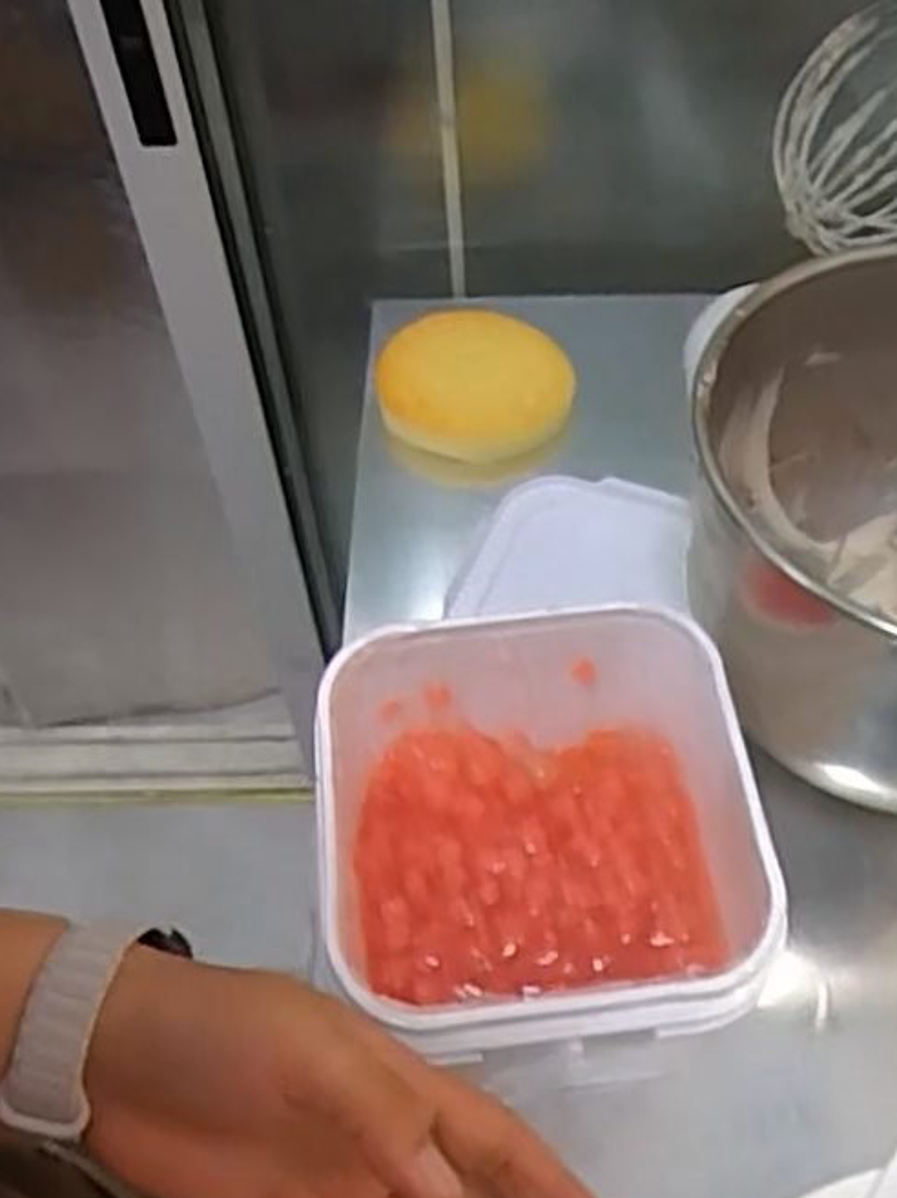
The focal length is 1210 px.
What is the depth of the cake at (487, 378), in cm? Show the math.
Edges: (373, 384), (576, 384)
Real size ≈ 13.1 cm
Size in the image = 576 - 373 = 203 px
Distance = focal length × real size / size in the image = 1210 × 13.1 / 203 = 78.1 cm
